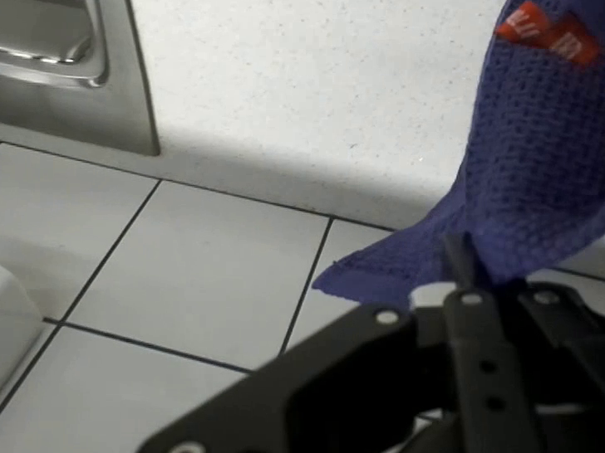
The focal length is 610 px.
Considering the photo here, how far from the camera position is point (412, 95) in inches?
20.85

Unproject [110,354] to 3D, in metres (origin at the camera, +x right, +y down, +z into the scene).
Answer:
(-0.169, 0.114, 0.566)

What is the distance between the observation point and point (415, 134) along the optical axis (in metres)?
0.558

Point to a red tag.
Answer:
[570,45]

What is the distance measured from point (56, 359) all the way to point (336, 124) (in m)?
0.329

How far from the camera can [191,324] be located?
58.7 cm

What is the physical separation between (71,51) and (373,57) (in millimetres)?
313

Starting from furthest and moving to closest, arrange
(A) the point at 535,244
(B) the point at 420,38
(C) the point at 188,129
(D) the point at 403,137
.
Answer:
(C) the point at 188,129 > (D) the point at 403,137 > (B) the point at 420,38 > (A) the point at 535,244

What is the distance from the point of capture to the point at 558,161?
0.428ft

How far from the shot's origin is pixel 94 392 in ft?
1.780

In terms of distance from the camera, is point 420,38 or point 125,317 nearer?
point 420,38

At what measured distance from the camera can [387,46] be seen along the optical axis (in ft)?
1.656

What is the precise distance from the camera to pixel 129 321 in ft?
1.934

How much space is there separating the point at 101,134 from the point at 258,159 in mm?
191

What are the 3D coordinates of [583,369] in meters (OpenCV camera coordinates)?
(0.045, 0.023, 0.095)

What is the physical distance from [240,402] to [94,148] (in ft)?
2.233

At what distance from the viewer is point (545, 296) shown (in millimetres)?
126

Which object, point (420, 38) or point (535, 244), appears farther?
point (420, 38)
